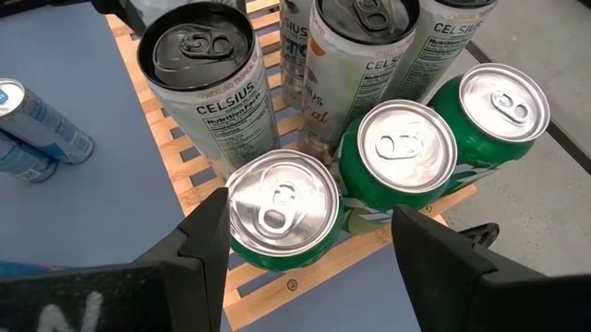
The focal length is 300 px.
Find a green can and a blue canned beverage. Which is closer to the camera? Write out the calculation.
Green can: pixel (491, 101), depth ≈ 16.8 cm
Blue canned beverage: pixel (31, 120), depth ≈ 34.1 cm
Depths: 16.8 < 34.1
Closer to the camera: green can
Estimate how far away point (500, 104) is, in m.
0.167
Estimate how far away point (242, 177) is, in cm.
14.1
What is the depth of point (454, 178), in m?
0.197
